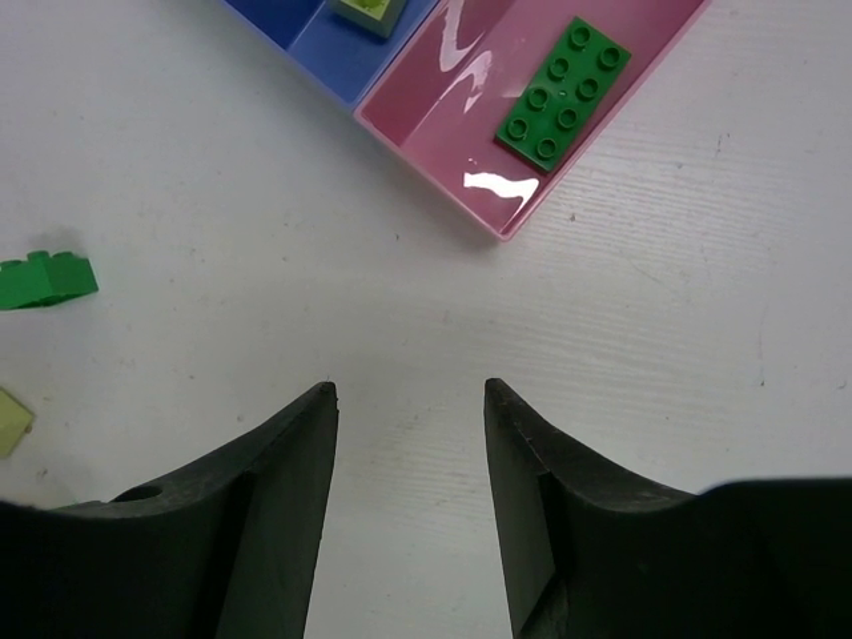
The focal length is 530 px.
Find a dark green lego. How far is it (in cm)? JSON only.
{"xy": [583, 65], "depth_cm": 23.8}
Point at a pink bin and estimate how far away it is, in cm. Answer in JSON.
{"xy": [435, 107], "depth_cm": 25.6}
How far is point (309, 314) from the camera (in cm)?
27.7
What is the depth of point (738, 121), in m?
0.246
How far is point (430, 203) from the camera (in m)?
0.264
